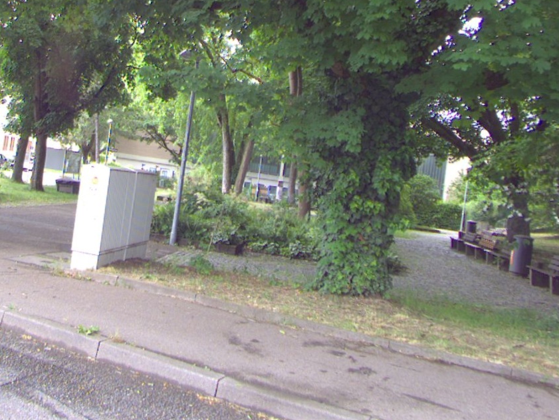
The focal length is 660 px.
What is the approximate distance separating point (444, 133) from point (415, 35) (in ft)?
69.1

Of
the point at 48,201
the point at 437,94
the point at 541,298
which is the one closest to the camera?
the point at 437,94

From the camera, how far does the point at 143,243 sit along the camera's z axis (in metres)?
10.0

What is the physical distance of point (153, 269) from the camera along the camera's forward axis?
8732 mm

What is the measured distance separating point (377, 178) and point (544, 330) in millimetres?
2946

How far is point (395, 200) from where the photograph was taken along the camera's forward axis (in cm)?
906

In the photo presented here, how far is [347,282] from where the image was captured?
8.95 meters

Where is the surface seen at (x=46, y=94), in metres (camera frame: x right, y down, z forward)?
(-9.52, -4.54, 25.55)

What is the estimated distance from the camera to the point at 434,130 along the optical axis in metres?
29.4

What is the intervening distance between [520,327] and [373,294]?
6.22 ft

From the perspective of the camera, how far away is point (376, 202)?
8.96 metres

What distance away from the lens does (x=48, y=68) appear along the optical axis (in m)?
23.7

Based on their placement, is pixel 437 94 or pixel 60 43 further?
pixel 60 43

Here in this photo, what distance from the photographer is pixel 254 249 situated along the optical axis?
15.5m

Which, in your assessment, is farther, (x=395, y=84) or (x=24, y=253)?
(x=24, y=253)

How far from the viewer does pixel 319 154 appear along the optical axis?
29.6 feet

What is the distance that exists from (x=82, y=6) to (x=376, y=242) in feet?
25.7

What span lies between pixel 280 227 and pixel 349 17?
1114cm

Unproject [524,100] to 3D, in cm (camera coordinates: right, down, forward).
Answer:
(230, -104, 692)

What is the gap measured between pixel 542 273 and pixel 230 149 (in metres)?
26.9

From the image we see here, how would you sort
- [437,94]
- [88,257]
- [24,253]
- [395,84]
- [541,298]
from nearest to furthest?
[437,94] < [88,257] < [395,84] < [24,253] < [541,298]

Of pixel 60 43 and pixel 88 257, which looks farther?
pixel 60 43

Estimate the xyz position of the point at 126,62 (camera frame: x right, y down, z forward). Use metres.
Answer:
(-5.43, -5.06, 22.69)
